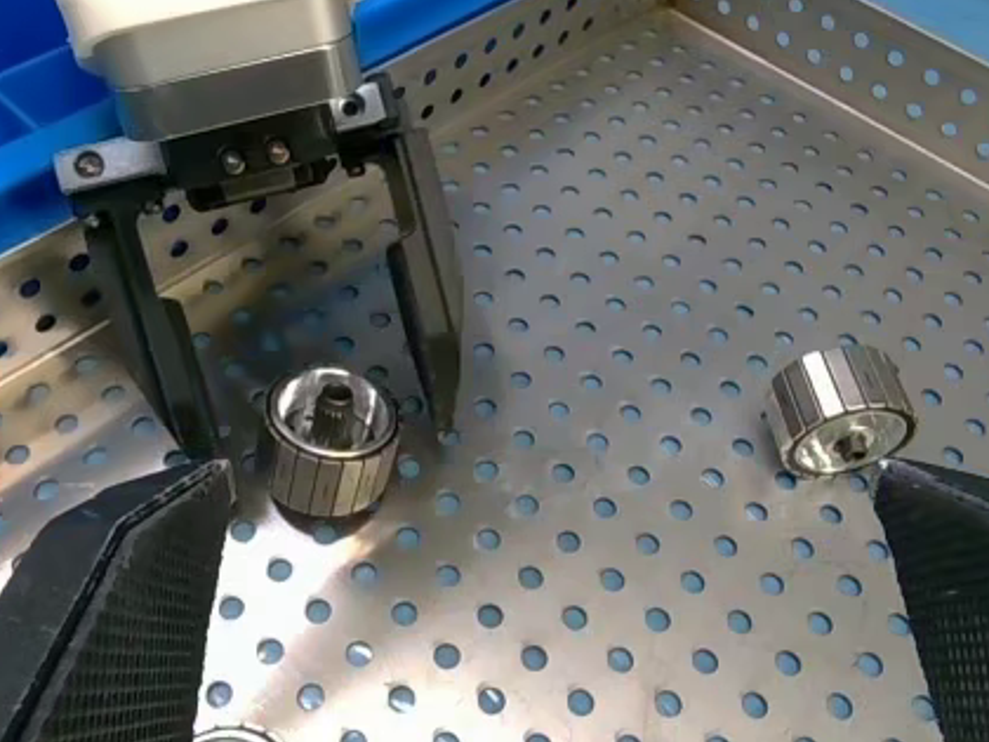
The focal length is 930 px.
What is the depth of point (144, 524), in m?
0.080
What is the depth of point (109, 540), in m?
0.076
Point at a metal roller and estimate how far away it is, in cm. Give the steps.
Pixel: (839, 411)
Edge pixels: (774, 432), (900, 387)
Apparent size = sqrt((900 - 774)**2 + (432 - 387)**2) = 134 px
True size ~ 3.3 cm
Distance from the camera = focal length * true size / apparent size = 930 * 3.3 / 134 = 22.9 cm
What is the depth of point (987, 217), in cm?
32.4
